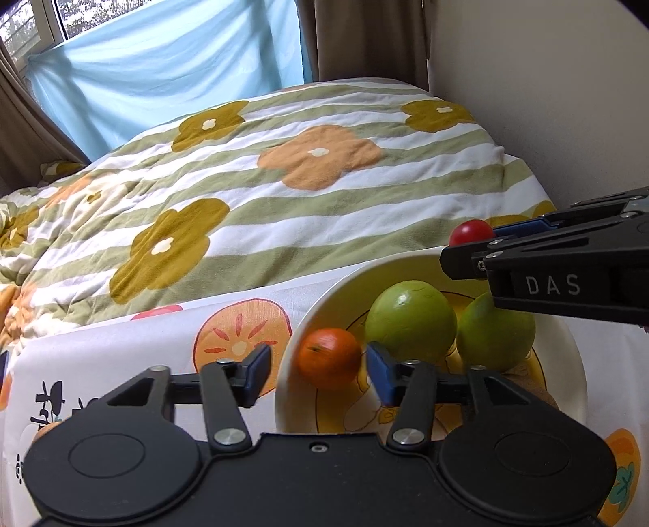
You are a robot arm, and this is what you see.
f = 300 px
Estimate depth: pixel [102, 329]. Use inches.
Close to 9.7 in.

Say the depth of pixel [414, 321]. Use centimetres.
15.9 cm, roughly.

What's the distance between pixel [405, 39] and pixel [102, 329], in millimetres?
Looks like 1375 mm.

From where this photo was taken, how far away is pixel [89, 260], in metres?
Close to 0.598 m.

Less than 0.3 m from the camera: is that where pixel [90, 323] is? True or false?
False

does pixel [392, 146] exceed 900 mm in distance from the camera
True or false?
False

